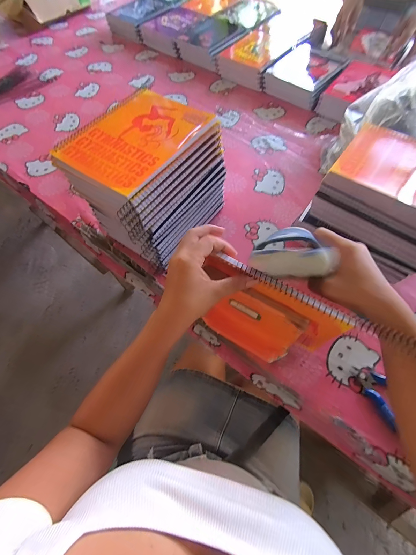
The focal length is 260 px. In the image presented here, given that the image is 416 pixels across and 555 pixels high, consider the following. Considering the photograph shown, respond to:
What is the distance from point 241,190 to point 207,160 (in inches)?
7.45

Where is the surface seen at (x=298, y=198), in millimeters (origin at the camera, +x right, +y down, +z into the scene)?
(197, -171, 561)

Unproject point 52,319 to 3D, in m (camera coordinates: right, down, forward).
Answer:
(-0.821, 0.224, 1.365)

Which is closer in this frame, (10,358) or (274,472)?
(274,472)

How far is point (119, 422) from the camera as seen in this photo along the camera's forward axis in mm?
307

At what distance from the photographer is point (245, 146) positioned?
0.648m

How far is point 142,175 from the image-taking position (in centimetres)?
33.4

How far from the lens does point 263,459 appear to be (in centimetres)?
47.4

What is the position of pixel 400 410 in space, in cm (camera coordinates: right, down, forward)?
(21.1, 14.5, 28.3)

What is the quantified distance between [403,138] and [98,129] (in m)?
0.484

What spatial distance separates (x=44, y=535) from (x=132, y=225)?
0.957 feet

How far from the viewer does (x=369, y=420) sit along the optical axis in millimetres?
364

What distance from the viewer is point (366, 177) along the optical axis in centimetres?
38.4

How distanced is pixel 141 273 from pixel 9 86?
84.9 cm

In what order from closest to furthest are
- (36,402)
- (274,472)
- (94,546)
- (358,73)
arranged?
(94,546)
(274,472)
(358,73)
(36,402)

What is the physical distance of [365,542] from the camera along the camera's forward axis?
2.895 feet

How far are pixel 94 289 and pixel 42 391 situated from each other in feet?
1.796

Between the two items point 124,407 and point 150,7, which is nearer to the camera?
point 124,407

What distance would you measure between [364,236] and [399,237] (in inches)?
1.86

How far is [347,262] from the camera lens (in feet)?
0.941

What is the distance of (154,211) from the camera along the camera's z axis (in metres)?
0.360

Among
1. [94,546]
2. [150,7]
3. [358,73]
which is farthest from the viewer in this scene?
[150,7]

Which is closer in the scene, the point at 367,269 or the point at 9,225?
the point at 367,269
